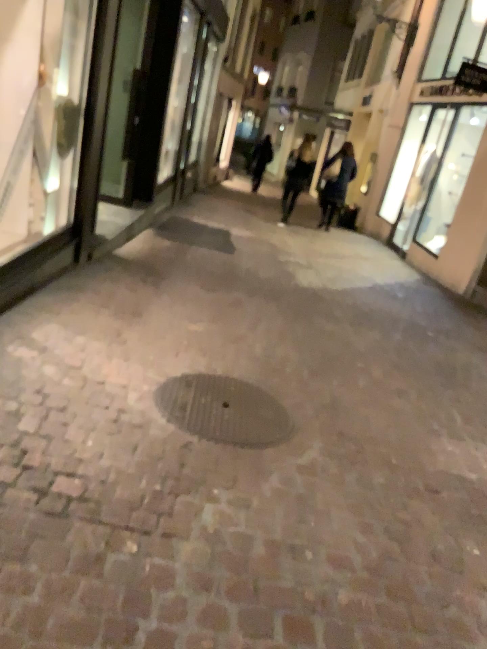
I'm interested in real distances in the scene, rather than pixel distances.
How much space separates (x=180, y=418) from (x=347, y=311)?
9.26 ft

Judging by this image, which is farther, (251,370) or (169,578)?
(251,370)

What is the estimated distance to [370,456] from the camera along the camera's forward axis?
2.55 metres

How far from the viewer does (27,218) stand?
4.37 meters

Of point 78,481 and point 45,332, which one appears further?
point 45,332

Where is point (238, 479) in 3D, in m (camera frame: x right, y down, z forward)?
(-0.02, 0.63, 2.13)

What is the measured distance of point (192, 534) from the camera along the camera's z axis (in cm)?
176

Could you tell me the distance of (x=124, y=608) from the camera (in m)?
1.43

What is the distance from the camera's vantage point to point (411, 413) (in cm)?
316

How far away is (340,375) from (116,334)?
142 centimetres

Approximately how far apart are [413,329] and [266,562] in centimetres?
354

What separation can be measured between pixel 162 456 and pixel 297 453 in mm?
617

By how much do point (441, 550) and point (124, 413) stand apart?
1379 mm

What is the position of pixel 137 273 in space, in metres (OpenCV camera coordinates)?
(-0.89, -0.37, 4.62)

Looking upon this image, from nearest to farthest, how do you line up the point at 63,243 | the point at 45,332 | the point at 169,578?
the point at 169,578, the point at 45,332, the point at 63,243

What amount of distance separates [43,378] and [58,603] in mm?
1296

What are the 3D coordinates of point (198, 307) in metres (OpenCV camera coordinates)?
(-0.34, -0.08, 4.19)

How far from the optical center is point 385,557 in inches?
73.7

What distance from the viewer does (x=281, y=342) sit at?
3855 millimetres

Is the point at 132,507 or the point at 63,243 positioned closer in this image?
the point at 132,507

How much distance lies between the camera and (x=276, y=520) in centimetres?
194

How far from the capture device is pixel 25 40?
12.8 ft

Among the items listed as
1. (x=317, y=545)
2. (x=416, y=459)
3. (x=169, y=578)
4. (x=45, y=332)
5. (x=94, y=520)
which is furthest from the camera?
(x=45, y=332)
